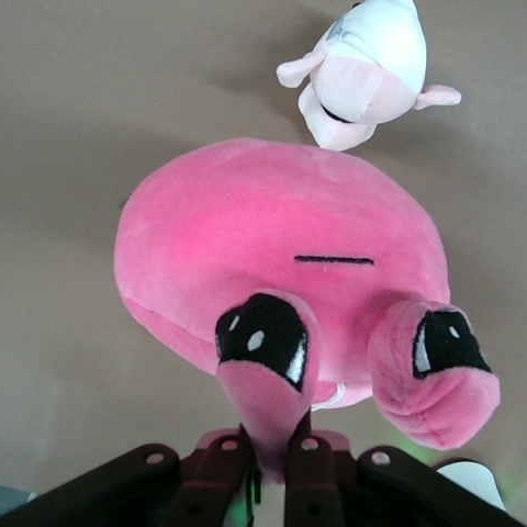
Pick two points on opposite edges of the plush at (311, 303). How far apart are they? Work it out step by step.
Physical span: about 12.5 cm
Endpoints: (183, 356), (442, 251)
Apparent span = sqrt((442 - 183)^2 + (356 - 251)^2) = 279 px
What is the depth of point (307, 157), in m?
0.19
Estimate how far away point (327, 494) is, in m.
0.09
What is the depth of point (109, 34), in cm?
46.0
